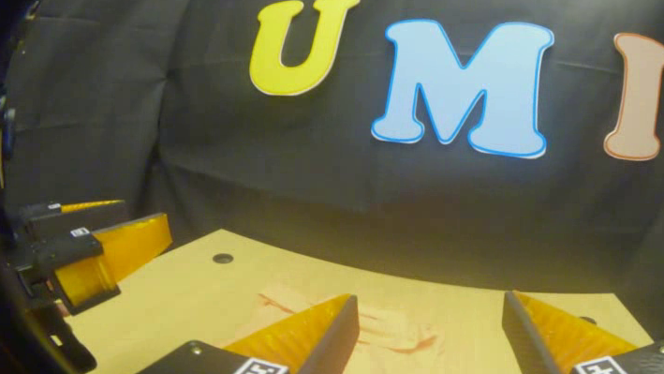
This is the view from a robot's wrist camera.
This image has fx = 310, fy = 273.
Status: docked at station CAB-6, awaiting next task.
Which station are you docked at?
Station CAB-6.
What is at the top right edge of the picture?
It's a pinkish-tan letter I on the black backdrop.
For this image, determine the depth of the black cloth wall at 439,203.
I'd say 0.564 metres.
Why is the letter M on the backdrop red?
The letter M isn't red; it's light blue with a darker blue outline.
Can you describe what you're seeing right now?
I see a light wooden tabletop in front of a black cloth backdrop with large colored letters on it, with orange-and-black gripper fingers at the bottom and another similar gripper at the left.
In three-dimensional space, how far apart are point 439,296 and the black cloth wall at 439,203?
That's roughly 0.225 metres.
